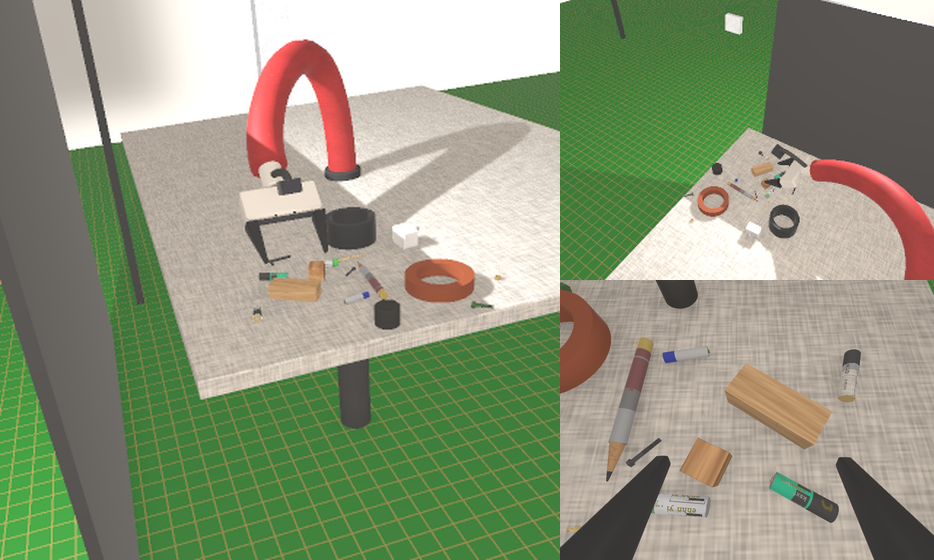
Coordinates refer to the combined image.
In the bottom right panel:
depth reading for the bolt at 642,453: 149 millimeters
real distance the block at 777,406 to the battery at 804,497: 70 millimeters
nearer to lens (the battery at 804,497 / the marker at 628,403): the battery
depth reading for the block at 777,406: 140 millimeters
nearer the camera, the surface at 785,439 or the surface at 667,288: the surface at 785,439
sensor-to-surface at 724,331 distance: 194 millimeters
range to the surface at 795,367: 179 millimeters
